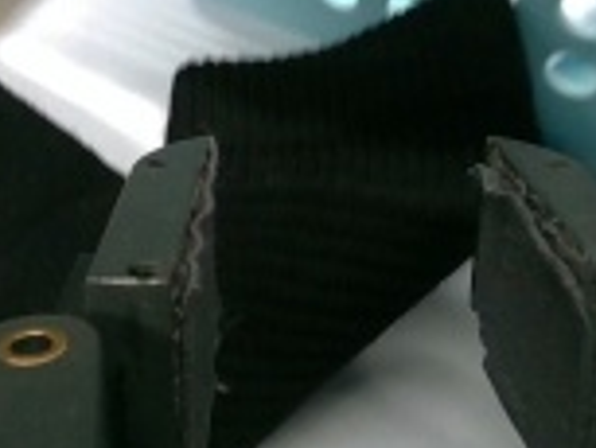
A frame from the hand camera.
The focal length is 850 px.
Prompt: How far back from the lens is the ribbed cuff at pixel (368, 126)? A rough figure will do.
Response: 12 centimetres.

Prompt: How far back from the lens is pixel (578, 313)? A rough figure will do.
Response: 8 centimetres.

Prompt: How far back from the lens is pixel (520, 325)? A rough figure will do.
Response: 9 centimetres.

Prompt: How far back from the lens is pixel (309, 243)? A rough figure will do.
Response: 12 centimetres.

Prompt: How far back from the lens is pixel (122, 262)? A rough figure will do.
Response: 7 centimetres.

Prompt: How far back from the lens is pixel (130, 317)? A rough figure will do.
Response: 7 centimetres.

